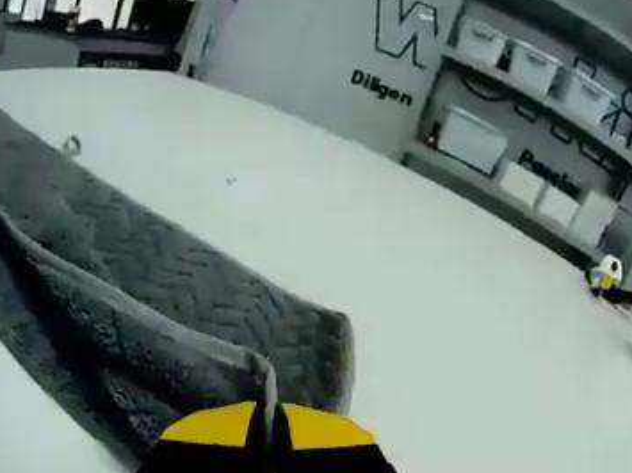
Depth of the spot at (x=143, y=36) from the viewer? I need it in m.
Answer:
2.3m.
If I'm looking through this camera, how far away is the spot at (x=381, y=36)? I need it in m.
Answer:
2.3m.
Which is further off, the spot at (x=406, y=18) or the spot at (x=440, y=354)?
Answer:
The spot at (x=406, y=18).
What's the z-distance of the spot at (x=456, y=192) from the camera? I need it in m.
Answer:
2.4m.
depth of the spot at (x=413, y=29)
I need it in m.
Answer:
2.2m.
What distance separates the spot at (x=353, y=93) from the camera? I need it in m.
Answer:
2.5m.
